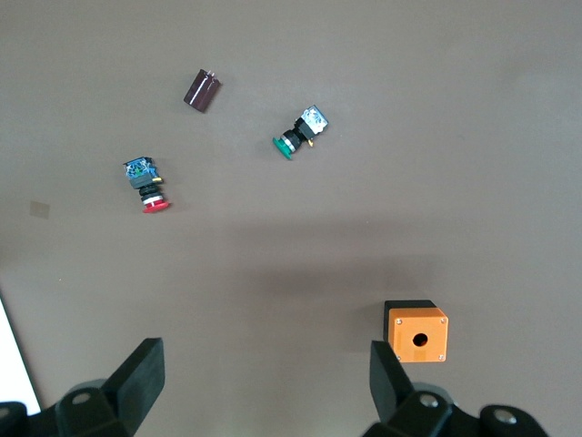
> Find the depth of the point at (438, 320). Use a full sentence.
The estimated depth of the point at (438, 320) from the camera is 50 centimetres.
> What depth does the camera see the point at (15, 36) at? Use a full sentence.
Relative to the camera, the point at (15, 36) sits at a depth of 50 centimetres.
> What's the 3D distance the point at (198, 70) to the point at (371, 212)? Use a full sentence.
The actual distance between the point at (198, 70) and the point at (371, 212) is close to 33 centimetres.
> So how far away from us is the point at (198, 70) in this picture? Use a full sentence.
The estimated depth of the point at (198, 70) from the camera is 51 centimetres.
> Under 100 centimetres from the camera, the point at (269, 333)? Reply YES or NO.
YES
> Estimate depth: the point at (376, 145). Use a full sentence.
The depth of the point at (376, 145) is 52 centimetres.
